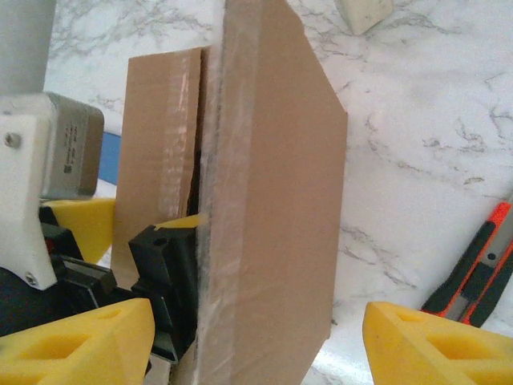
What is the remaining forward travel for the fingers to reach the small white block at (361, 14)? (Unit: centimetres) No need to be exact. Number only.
26
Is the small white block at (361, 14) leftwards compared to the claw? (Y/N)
N.
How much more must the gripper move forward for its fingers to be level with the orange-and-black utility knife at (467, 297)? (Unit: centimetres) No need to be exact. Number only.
13
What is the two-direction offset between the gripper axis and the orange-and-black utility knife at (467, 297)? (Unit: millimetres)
right 168 and down 108
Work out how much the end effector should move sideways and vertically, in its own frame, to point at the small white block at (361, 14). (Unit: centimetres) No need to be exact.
right 9 and up 10
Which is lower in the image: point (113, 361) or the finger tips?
Point (113, 361).
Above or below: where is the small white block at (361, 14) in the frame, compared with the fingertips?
Above.
